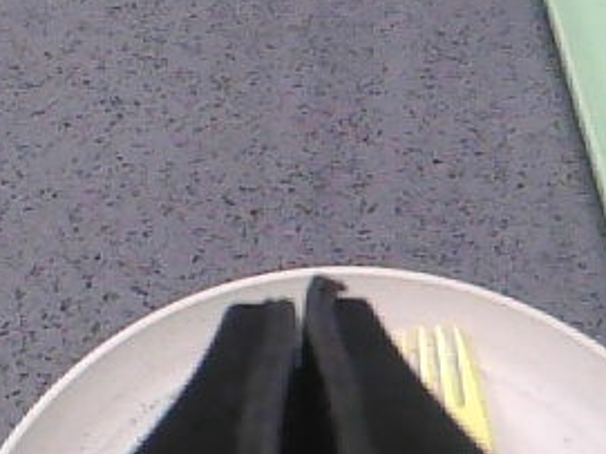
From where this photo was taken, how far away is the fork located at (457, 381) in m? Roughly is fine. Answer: 0.32 meters
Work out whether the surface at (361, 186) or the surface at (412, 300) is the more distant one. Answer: the surface at (361, 186)
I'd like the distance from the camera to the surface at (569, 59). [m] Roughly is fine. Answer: 0.43 meters
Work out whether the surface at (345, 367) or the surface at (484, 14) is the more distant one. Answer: the surface at (484, 14)
